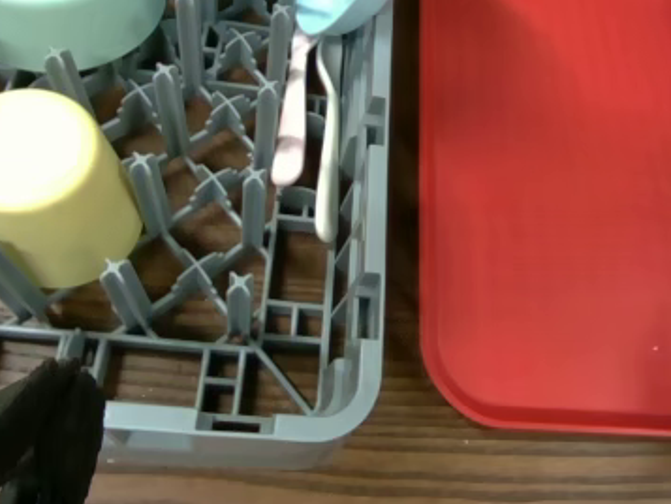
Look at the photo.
1. From the wrist camera view, how far is the yellow cup near x=36, y=172 from the fingertips? Use a full sentence.
The gap between the jaw tips and the yellow cup near x=36, y=172 is about 0.205 meters.
2. Could you tell me how far to the left or right the red tray near x=621, y=260 is from the fingers? Use a full sentence.
To be in line with the red tray near x=621, y=260, the fingertips should slide 0.156 meters right.
